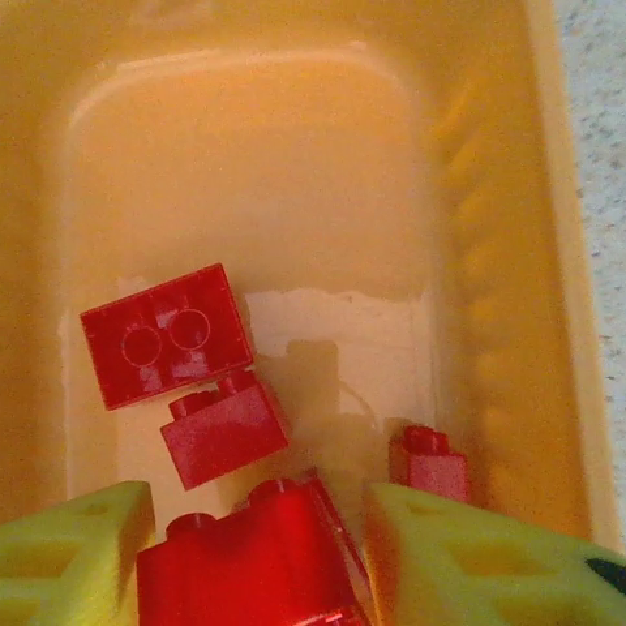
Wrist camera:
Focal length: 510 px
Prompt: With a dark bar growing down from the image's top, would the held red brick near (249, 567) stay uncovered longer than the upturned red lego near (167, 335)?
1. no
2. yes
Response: 2

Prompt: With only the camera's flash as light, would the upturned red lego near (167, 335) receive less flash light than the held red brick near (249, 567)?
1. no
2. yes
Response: 2

